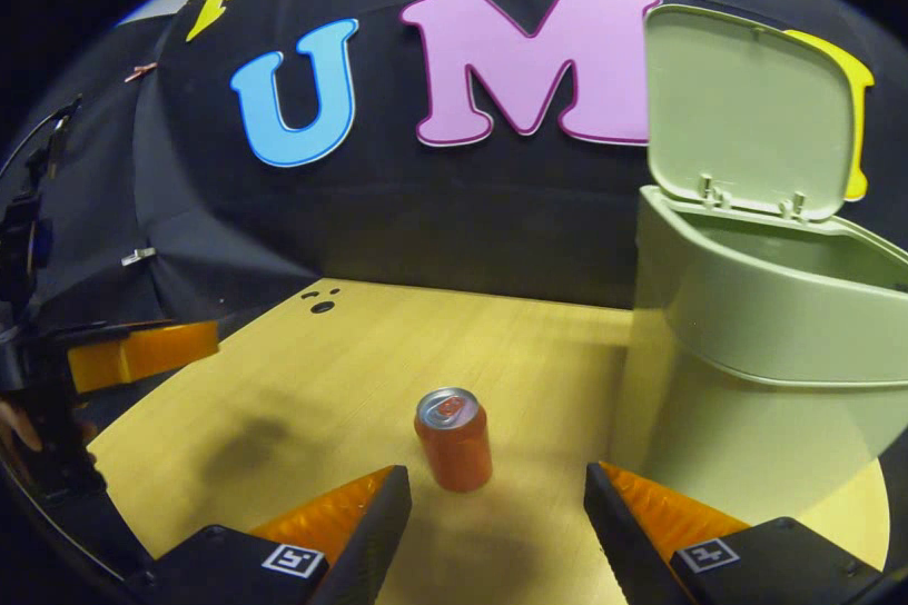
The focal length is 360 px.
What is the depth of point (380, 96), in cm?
40.5
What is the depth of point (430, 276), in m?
0.692
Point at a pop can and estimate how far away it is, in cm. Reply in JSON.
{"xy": [450, 423], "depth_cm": 26.4}
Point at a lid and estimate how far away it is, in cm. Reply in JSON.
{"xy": [717, 108], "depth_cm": 17.5}
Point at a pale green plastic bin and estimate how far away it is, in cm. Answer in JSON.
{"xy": [786, 328], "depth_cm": 9.0}
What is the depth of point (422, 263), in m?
0.669
